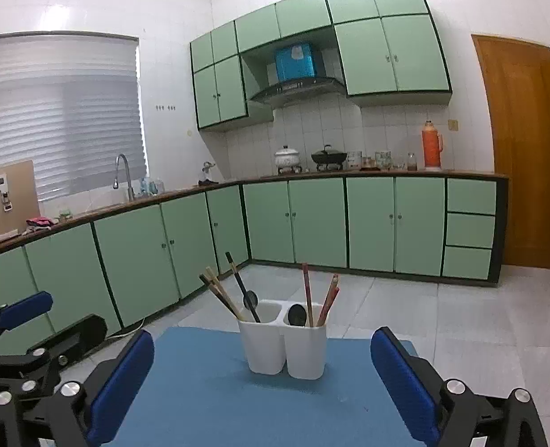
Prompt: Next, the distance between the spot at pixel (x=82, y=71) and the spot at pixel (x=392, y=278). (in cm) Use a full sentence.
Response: The segment joining the spot at pixel (x=82, y=71) and the spot at pixel (x=392, y=278) has a length of 297.2 centimeters.

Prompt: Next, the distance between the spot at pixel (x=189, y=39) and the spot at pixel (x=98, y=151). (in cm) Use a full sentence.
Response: The segment joining the spot at pixel (x=189, y=39) and the spot at pixel (x=98, y=151) has a length of 172.9 centimeters.

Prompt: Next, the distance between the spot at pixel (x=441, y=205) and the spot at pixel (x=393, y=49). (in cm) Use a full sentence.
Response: The segment joining the spot at pixel (x=441, y=205) and the spot at pixel (x=393, y=49) has a length of 117.8 centimeters.

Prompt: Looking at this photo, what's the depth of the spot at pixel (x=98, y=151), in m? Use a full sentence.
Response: The distance from the camera to the spot at pixel (x=98, y=151) is 1.781 meters.

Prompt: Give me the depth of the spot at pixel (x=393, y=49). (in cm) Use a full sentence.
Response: The spot at pixel (x=393, y=49) has a depth from the camera of 157.2 centimeters.

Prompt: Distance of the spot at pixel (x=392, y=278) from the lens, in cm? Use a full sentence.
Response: The spot at pixel (x=392, y=278) sits 192.4 centimeters from the camera.

